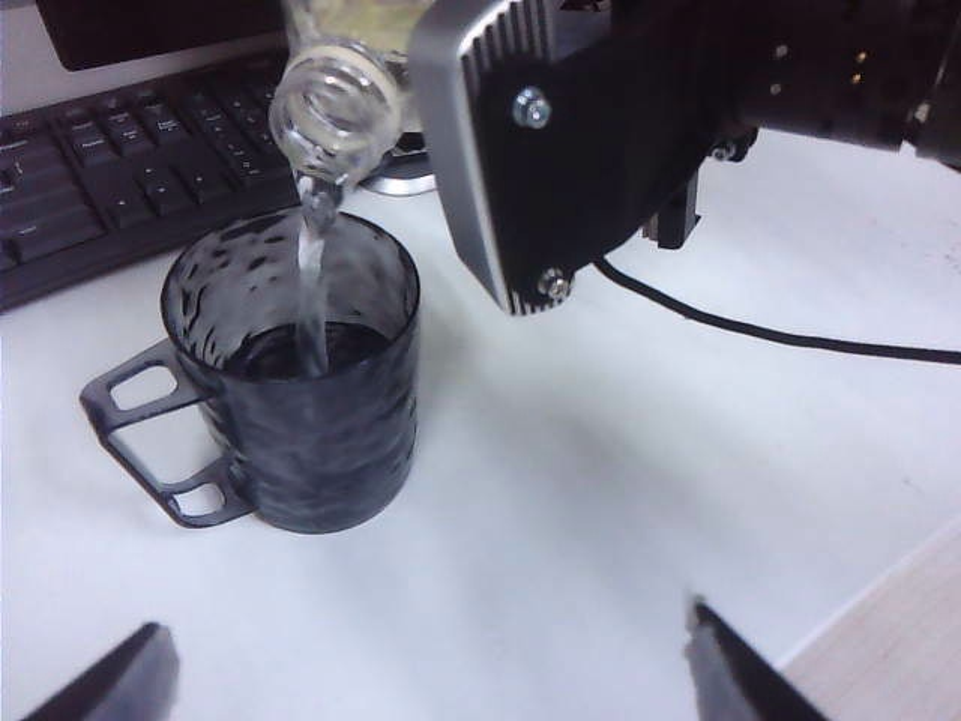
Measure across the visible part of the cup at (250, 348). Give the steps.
True span ≈ 11.0 cm
Edges: (245, 514), (254, 218)
Apparent span = √((254 − 245)² + (514 − 218)²) = 296 px
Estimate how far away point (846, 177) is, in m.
0.45
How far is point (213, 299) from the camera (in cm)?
23.1
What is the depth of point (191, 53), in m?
0.41
